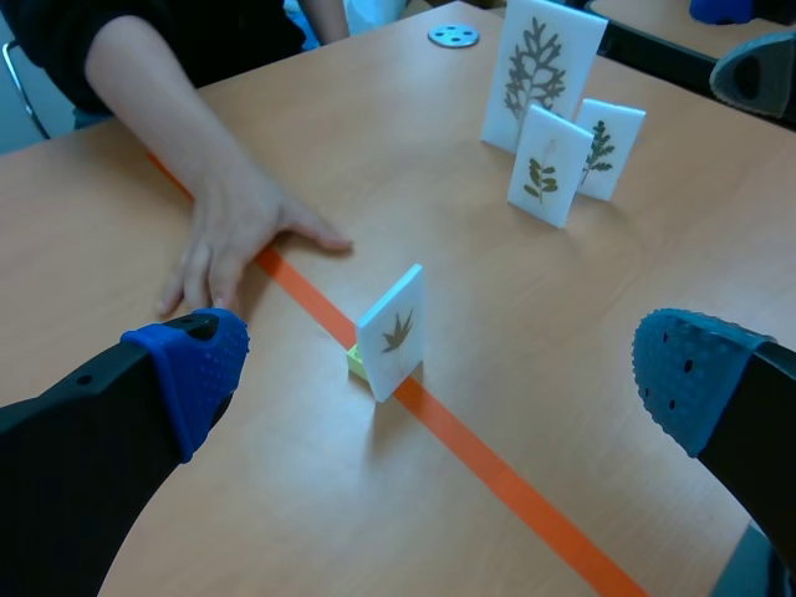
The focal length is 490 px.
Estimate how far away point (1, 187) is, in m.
0.471
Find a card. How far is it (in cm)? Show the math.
Pixel: (554, 148)
Endpoints: (517, 156), (579, 177)
Apparent size = sqrt((579 - 517)^2 + (177 - 156)^2) = 65 px
Actual size: about 5.9 cm
Depth = focal length * actual size / apparent size = 490 * 5.9 / 65 = 44.5 cm
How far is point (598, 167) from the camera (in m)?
0.470
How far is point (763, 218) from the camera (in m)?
0.484
